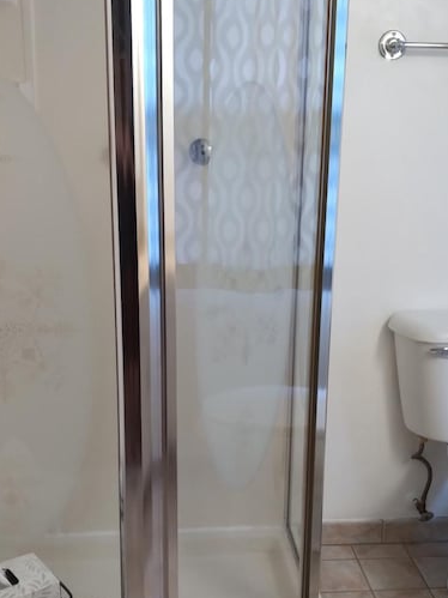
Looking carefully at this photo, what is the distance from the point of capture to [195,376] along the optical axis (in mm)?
1501

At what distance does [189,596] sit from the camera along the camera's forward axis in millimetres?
1546

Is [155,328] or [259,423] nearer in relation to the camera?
[155,328]

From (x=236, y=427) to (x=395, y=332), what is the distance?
0.66m

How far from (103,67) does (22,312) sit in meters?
0.58

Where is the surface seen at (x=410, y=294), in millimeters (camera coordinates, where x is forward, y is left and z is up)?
(2153, -541, 13)

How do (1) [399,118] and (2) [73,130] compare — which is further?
(1) [399,118]

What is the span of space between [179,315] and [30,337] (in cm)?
44

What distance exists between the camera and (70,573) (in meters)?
1.62

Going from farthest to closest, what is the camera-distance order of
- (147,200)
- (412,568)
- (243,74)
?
(412,568)
(243,74)
(147,200)

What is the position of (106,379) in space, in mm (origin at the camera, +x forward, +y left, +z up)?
(1487, 238, -163)

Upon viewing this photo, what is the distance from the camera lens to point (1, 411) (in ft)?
5.44

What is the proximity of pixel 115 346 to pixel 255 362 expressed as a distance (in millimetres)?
489

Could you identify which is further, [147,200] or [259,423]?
[259,423]

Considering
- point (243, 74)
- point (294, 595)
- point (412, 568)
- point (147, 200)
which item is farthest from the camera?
point (412, 568)

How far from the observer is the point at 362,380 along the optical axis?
86.4 inches

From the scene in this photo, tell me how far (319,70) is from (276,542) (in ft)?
3.72

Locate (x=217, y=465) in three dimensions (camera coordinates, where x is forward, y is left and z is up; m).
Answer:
(1.64, 0.01, -0.37)

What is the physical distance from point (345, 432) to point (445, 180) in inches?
31.2

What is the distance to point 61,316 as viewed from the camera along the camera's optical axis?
5.49 feet

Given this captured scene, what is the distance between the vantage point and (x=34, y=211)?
1645mm

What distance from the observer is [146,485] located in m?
1.34

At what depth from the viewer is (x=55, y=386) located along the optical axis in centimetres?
170
